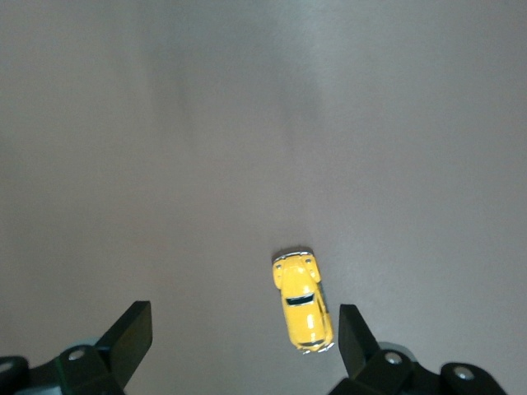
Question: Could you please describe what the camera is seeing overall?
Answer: The camera looks down on a plain grey surface with a small yellow toy car on it. Two black gripper fingers reach in from the bottom corners of the view, and the rest of the surface looks empty.

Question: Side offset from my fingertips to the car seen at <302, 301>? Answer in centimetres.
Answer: Right: 4.6 centimetres.

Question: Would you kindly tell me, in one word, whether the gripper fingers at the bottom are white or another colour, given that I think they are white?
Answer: Black

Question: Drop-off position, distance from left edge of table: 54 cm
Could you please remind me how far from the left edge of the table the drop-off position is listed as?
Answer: 54 cm

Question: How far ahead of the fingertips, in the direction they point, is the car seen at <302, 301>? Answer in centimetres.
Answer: 14.8 centimetres.

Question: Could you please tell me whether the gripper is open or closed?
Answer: The gripper is open, with its two fingers spread apart.

